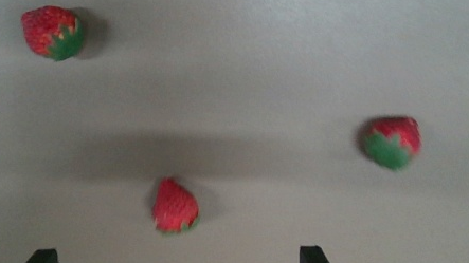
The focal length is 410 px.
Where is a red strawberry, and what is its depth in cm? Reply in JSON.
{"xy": [175, 209], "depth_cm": 26.0}
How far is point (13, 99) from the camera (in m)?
0.267
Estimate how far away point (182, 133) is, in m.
0.271
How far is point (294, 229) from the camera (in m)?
0.287
